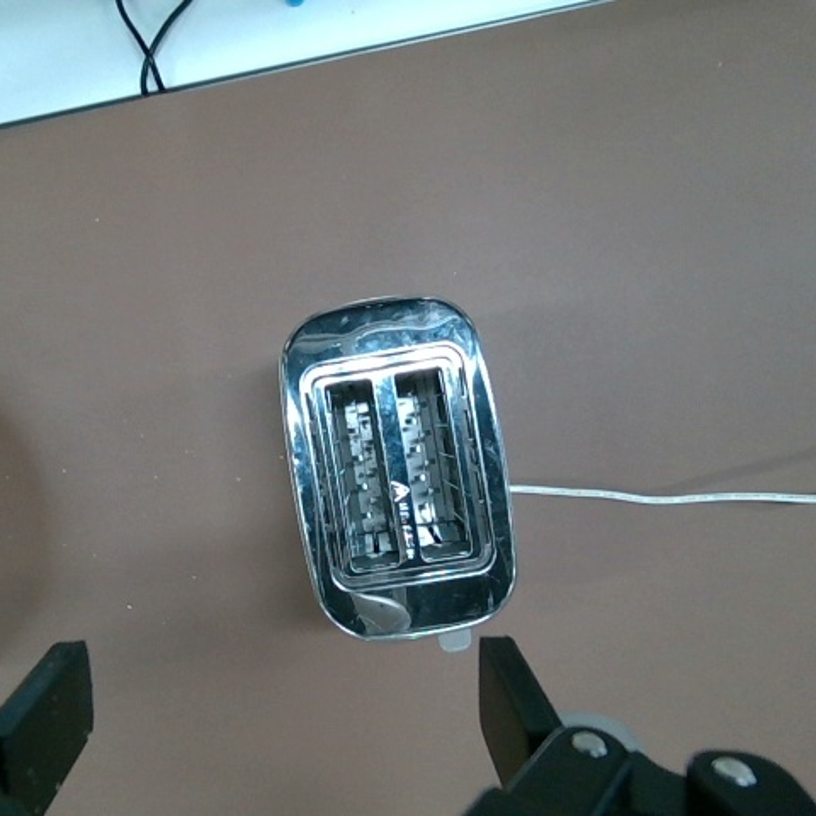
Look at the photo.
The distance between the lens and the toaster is 481 mm.
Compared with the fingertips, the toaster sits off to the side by 64 mm to the right.
